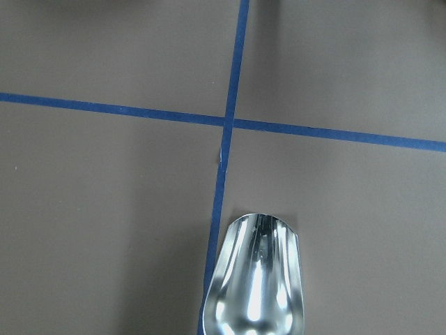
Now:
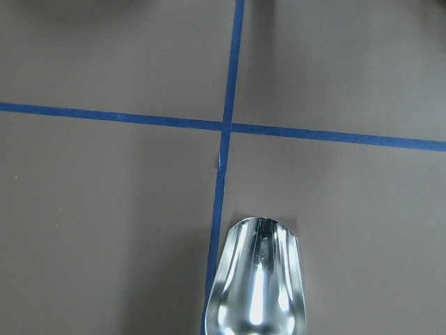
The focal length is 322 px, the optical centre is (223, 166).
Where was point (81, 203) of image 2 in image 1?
[81, 196]
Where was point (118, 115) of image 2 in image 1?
[120, 108]
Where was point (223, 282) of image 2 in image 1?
[221, 277]
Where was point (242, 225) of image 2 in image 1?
[242, 221]
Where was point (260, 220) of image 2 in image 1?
[260, 216]
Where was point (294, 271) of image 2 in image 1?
[293, 268]
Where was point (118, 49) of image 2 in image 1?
[121, 42]
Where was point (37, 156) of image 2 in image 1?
[37, 148]
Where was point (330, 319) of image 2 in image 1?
[328, 317]
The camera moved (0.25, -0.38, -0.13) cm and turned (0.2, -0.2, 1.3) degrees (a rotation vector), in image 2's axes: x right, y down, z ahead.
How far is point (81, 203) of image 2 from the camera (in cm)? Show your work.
Match in image 1: (81, 196)
Lens distortion: small
With the camera's turn undone = (81, 196) rotated by (-0.2, 0.2, -1.3) degrees = (83, 200)
Shift in y = 200 − 203 = -3 px, too small to triangulate
Depth by eye ≈ 36.9 cm
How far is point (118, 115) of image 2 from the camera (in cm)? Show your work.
Match in image 1: (120, 108)
Lens distortion: small
With the camera's turn undone = (120, 108) rotated by (-0.2, 0.2, -1.3) degrees = (120, 112)
Shift in y = 112 − 115 = -3 px, too small to triangulate
Depth by eye ≈ 36.6 cm
